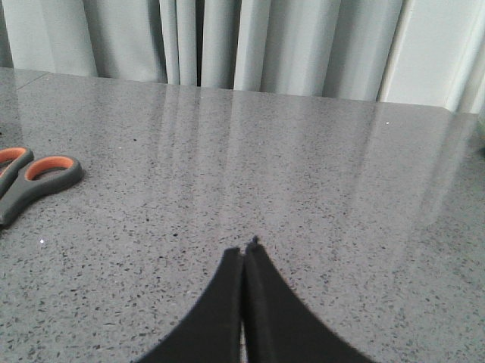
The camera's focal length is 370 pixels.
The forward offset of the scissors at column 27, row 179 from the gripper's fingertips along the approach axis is 16.7 cm.
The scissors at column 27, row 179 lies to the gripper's left.
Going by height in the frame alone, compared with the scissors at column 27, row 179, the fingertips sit lower.
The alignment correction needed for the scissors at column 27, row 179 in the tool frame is 16.3 cm to the left and 3.3 cm down.
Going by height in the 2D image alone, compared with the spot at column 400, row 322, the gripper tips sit higher.
